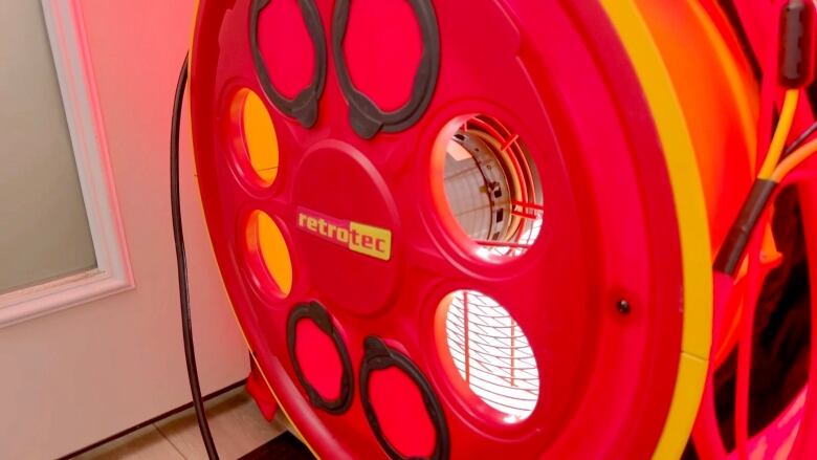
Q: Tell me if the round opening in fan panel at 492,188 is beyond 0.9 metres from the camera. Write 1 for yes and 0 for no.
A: 0
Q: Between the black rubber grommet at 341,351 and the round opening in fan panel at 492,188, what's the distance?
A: approximately 0.167 metres
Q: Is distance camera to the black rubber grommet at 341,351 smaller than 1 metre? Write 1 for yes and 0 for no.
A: 1
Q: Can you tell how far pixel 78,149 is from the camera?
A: approximately 0.860 metres
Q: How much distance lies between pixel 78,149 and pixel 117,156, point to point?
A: approximately 0.037 metres
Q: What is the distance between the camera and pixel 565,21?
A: approximately 0.492 metres
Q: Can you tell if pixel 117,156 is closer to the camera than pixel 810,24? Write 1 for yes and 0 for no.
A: 0
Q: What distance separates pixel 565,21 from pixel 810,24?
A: approximately 0.122 metres
